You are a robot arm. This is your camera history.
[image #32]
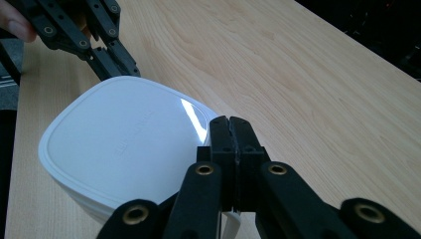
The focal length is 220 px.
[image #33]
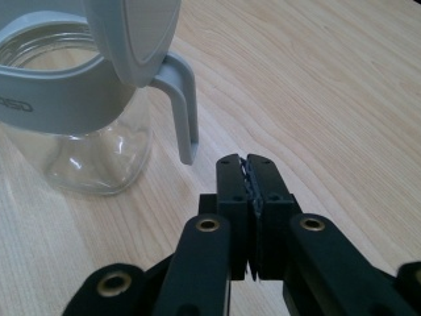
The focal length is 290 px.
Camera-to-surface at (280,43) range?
32.0 cm.
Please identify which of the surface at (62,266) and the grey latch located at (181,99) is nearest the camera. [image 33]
The grey latch located at (181,99).
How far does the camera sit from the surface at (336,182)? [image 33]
22.0 cm.
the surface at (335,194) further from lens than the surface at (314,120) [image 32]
No.
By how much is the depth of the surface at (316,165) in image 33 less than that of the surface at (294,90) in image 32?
10.5 cm.
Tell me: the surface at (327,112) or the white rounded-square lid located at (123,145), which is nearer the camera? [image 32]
The white rounded-square lid located at (123,145).
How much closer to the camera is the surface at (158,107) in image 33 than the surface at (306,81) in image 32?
10.0 cm.
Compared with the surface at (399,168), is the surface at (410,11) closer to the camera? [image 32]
No.
